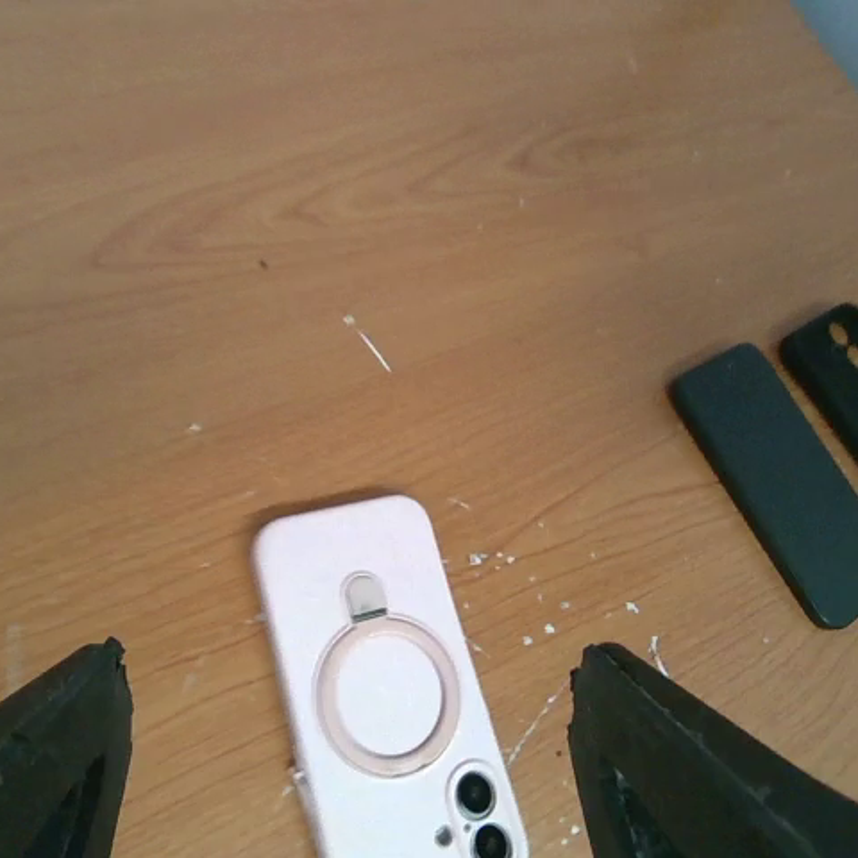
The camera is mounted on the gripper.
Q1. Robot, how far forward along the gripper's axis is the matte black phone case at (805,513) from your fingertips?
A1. 23.5 cm.

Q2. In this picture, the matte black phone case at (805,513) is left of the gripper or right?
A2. Right.

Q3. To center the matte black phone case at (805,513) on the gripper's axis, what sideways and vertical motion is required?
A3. Right: 23.3 cm / down: 11.5 cm.

